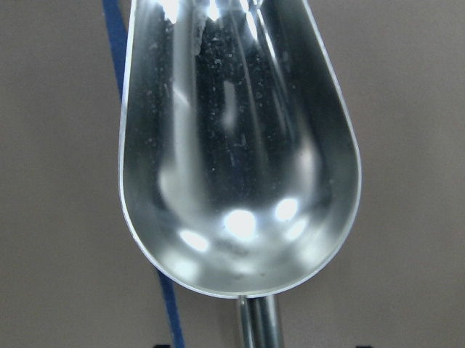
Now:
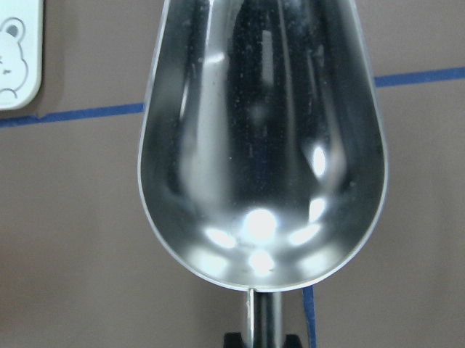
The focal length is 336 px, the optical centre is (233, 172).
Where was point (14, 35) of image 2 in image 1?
out of view
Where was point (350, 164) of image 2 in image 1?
moved
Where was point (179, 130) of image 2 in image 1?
moved
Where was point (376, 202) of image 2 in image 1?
moved
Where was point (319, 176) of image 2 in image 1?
moved
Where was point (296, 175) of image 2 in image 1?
moved
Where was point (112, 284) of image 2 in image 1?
out of view
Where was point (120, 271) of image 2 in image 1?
out of view
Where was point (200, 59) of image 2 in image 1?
moved
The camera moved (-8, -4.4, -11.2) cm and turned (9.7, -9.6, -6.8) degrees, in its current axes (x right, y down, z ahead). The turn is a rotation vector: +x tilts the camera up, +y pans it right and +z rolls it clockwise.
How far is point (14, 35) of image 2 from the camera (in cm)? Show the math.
In image 1: out of view, so can't triangulate
Depth by eye ≈ 35.8 cm
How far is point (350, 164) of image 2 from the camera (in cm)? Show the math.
In image 1: it moved, so can't triangulate
Depth by eye ≈ 14.0 cm
